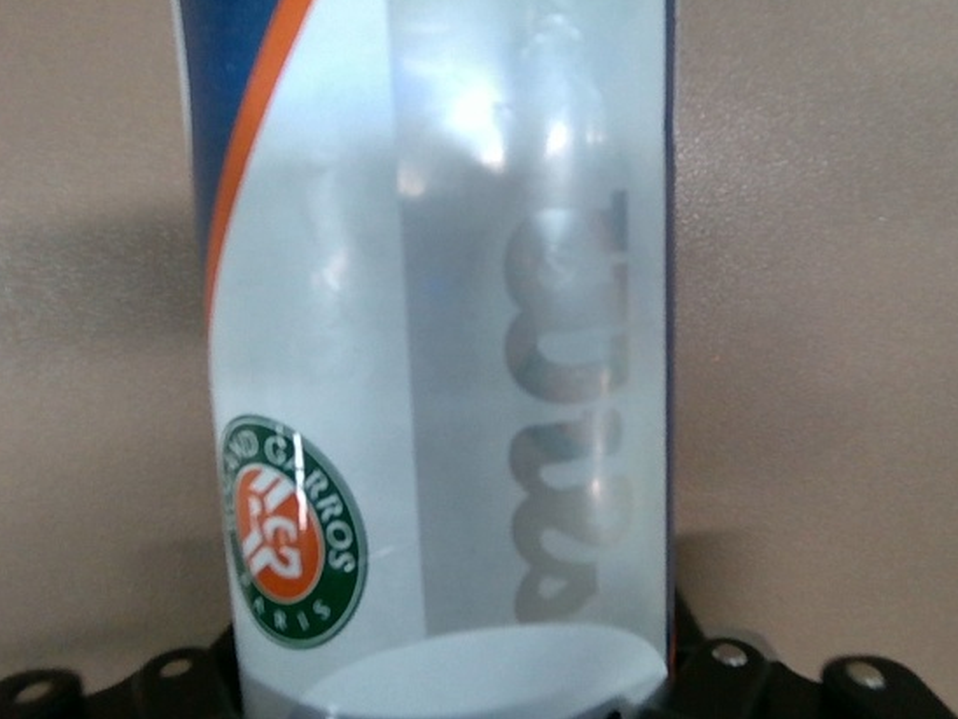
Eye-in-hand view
State the distance between the gripper fingertips and the can at <429, 90>. 123 mm
